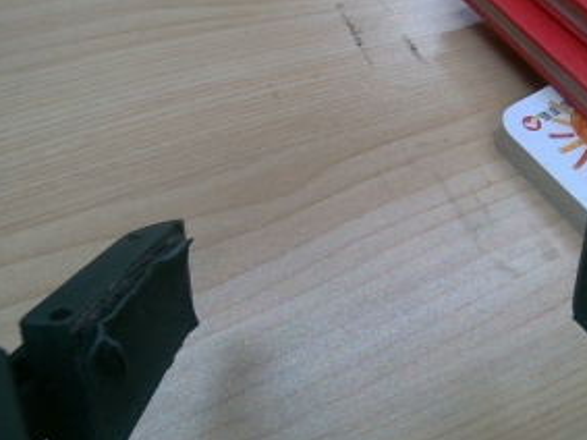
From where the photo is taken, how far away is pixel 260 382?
4.98 inches

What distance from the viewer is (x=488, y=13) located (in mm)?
173

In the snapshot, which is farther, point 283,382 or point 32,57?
point 32,57

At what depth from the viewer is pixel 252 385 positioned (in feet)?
0.415

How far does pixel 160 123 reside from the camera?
0.174 meters

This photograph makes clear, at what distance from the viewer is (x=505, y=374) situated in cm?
12.2

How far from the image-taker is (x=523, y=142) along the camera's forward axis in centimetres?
14.8

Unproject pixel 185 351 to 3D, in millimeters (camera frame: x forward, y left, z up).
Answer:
(132, 30, -38)

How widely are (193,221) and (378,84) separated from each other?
3.55 inches

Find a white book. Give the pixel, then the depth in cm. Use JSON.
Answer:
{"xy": [569, 152], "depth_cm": 14.4}

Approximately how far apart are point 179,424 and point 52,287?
0.058m

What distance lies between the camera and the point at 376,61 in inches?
7.25

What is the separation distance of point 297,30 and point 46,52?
0.344 ft

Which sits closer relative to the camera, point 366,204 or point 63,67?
point 366,204

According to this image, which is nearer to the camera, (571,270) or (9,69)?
(571,270)

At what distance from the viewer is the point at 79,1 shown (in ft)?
0.695

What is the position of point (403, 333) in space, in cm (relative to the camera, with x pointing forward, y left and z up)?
(13.0, -3.2, -3.3)

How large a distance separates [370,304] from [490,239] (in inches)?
1.81
